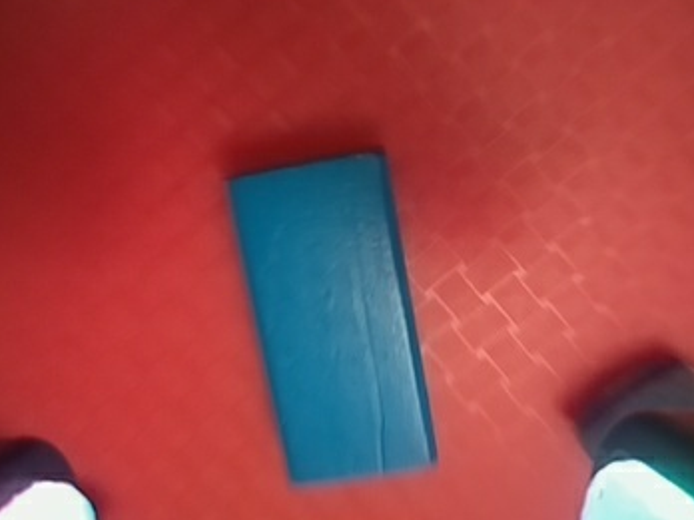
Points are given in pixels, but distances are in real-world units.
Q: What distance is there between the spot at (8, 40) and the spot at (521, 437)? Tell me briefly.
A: Just about 0.152 m.
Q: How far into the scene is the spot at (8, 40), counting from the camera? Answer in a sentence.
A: The depth is 0.137 m.
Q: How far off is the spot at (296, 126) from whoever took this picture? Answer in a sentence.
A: I'd estimate 0.146 m.
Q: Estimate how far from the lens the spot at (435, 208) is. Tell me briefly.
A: Maybe 0.152 m.
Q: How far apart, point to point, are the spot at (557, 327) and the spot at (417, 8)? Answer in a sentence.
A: I'd say 0.082 m.
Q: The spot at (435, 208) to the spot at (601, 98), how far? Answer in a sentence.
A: It comes to 0.045 m.
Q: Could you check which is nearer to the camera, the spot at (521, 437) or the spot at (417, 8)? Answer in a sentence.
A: It looks like the spot at (417, 8) is nearer.
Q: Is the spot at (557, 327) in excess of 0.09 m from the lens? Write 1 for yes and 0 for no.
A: 1
